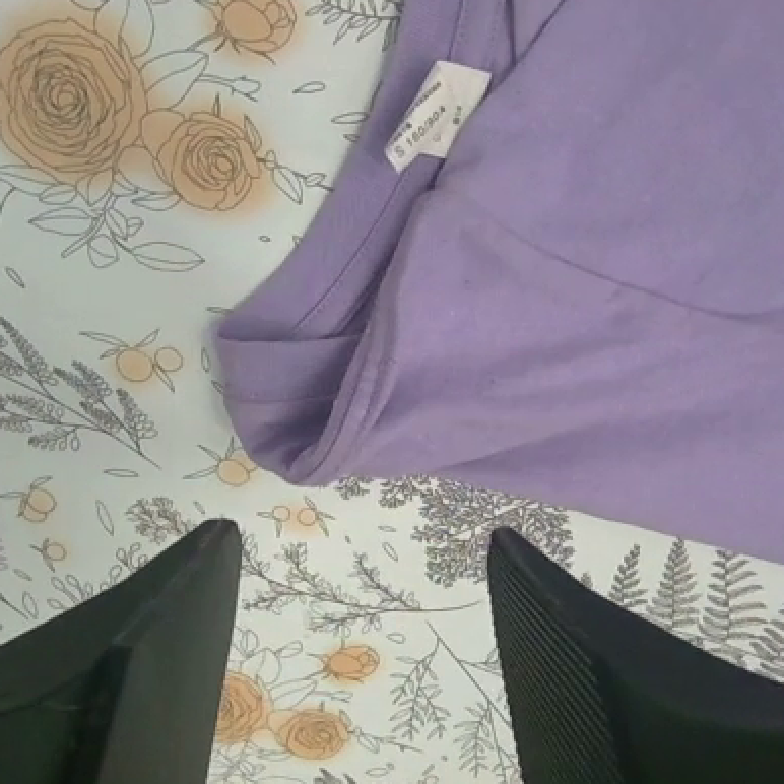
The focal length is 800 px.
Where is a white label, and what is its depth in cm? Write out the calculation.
Pixel: (453, 90)
Opposite edges: (409, 163), (466, 67)
Span in the image = sqrt((466 - 409)**2 + (163 - 67)**2) = 112 px
Actual span ~ 2.9 cm
Depth = focal length * actual span / span in the image = 800 * 2.9 / 112 = 20.7 cm
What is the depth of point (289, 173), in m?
0.228
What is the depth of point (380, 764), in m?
0.330
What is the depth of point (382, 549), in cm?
28.5
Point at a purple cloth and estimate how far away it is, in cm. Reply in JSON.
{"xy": [701, 289], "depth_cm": 25.1}
